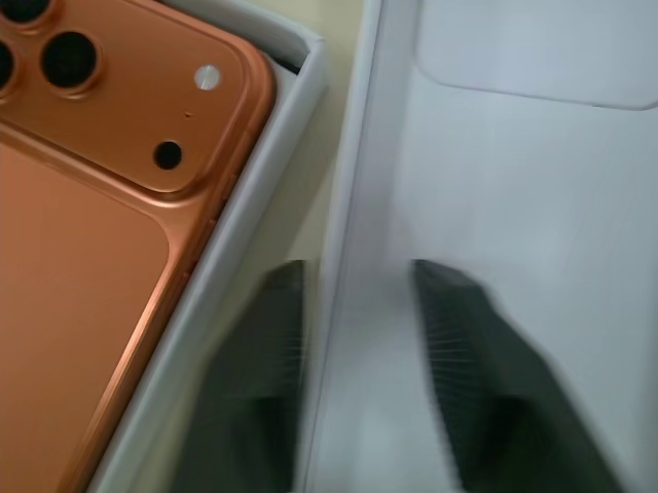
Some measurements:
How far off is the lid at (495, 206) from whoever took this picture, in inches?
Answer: 4.1 inches.
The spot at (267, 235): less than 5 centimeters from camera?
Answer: No.
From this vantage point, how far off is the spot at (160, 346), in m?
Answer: 0.093 meters.
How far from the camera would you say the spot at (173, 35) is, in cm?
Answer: 9.6 centimeters.
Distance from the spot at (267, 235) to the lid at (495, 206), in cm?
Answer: 6.1 centimeters.
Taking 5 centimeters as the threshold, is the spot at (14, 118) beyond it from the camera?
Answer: Yes.
